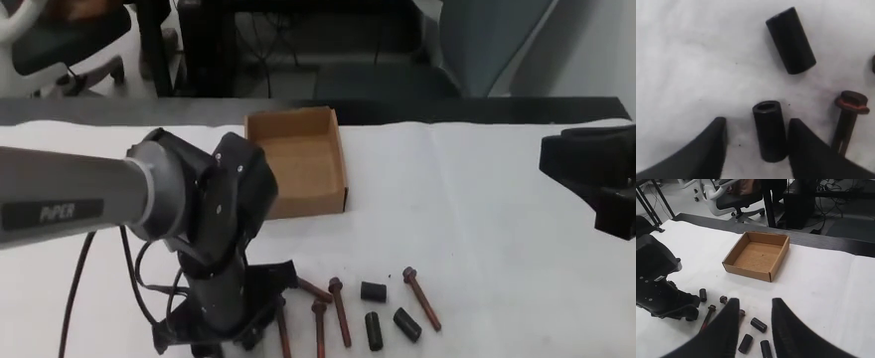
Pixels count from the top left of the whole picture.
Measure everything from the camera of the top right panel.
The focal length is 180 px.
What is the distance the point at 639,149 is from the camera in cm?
12.2

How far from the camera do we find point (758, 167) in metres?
0.134

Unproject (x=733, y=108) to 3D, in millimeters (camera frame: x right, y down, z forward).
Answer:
(-15, 18, 123)

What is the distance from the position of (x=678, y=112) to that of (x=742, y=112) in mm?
41

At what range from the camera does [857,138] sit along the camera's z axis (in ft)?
0.450

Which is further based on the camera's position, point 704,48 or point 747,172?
point 747,172

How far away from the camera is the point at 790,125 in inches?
4.68

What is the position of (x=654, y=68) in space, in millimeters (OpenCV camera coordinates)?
(-61, -8, 113)

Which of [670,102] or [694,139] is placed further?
[670,102]

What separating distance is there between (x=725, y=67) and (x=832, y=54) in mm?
71

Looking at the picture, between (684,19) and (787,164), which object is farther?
(787,164)

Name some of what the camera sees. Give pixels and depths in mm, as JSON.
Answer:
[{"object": "rusty bolt", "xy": [849, 111], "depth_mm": 119}]

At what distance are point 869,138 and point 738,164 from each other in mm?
98

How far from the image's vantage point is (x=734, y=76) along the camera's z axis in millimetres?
119

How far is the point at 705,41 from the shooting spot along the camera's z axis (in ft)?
0.370

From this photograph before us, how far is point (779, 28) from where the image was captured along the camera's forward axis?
102 mm

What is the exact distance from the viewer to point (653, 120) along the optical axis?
11.9 centimetres
